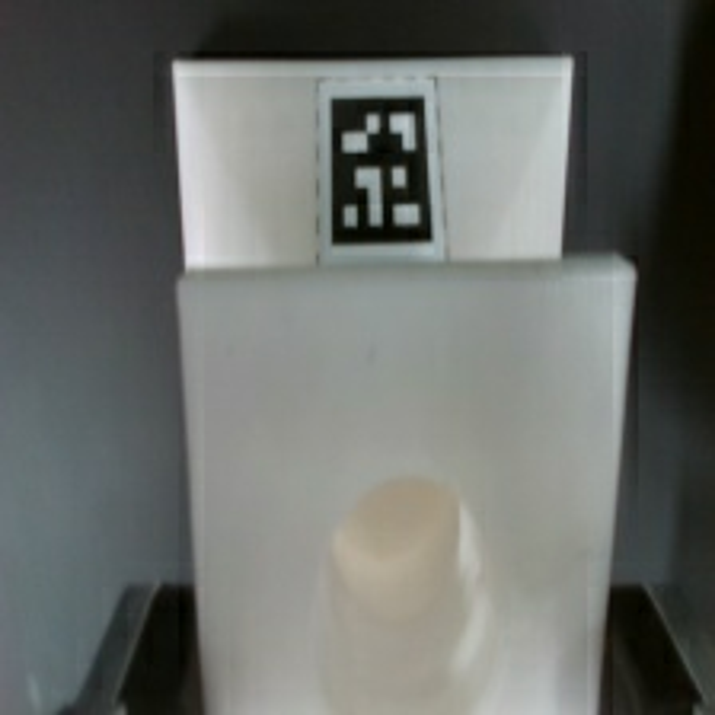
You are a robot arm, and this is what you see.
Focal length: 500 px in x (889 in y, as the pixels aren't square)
How far is the point at (x=20, y=59) located from the point at (x=694, y=285) in cm? No need to be exact. -> Approximately 17 cm.
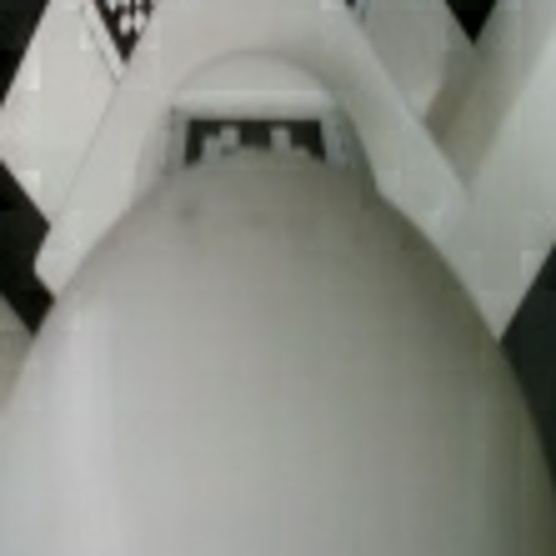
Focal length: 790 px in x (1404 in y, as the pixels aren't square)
How far is the point at (x=538, y=373) located from the point at (x=262, y=87) in cm? No need to be exact. -> Approximately 12 cm.
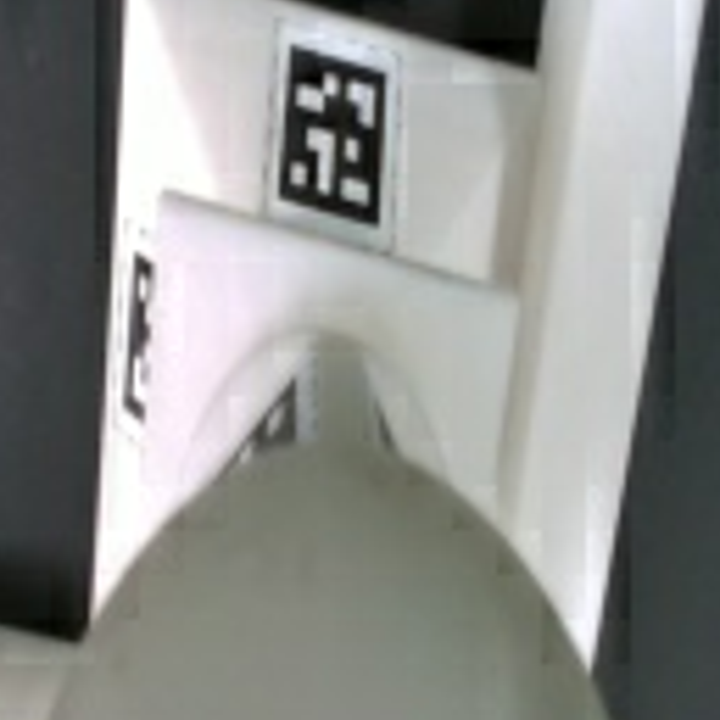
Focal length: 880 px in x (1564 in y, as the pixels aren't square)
How far is the point at (x=64, y=114) located from the point at (x=209, y=672) in cm? No need to be exact. -> Approximately 14 cm.
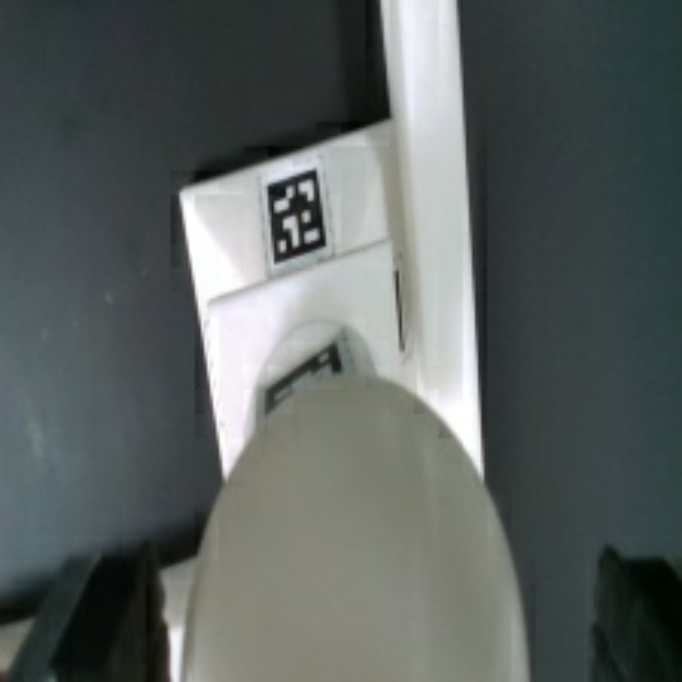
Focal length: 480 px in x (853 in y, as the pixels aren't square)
How far is the point at (x=284, y=56) located from the point at (x=449, y=211) in cm? No need to be exact. -> Approximately 7 cm.
